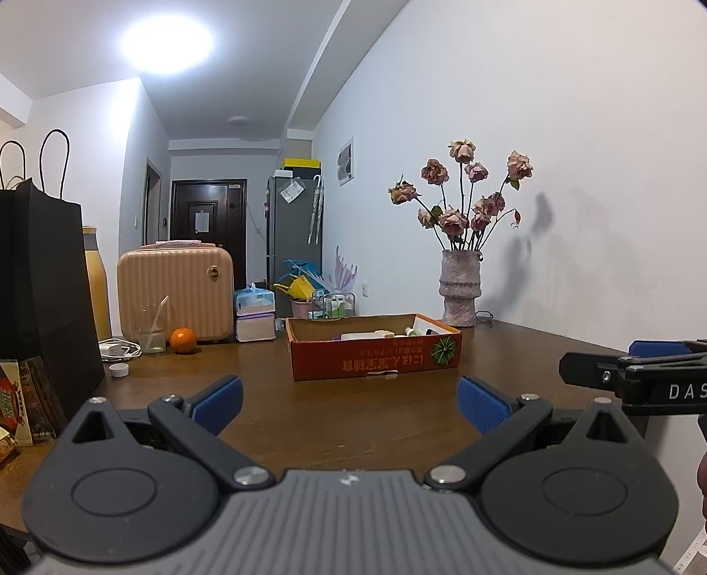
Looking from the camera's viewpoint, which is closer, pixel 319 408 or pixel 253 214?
pixel 319 408

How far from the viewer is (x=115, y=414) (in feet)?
0.237

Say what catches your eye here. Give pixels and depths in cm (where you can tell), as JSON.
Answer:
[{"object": "brown table", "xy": [352, 413], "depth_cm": 44.0}, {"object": "red cardboard box", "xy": [374, 359], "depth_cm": 57.9}, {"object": "glass", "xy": [150, 328]}, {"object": "white cap", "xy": [119, 369], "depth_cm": 50.1}, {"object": "peach suitcase", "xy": [174, 292], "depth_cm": 72.0}, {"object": "black paper bag", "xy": [42, 282]}]

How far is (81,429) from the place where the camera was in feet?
0.209

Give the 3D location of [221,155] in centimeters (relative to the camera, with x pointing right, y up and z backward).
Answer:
(-197.7, 199.2, -452.1)

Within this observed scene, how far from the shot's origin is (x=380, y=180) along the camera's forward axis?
205.6cm

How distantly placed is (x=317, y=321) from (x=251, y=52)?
8.647ft

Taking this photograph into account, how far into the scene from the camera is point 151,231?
367.0cm

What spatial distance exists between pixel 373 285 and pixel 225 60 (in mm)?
2335

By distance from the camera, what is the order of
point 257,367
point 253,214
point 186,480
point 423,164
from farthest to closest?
point 253,214
point 423,164
point 257,367
point 186,480

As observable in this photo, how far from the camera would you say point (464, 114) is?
1219 mm

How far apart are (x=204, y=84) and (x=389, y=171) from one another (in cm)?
228.5

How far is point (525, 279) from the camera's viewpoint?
0.990m

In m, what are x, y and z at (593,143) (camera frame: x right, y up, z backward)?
(0.654, 0.399, -0.683)

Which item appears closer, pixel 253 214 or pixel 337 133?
pixel 337 133

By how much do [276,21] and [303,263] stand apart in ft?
7.028

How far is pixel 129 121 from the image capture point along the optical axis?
226.0 cm

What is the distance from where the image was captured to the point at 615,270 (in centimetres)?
66.8
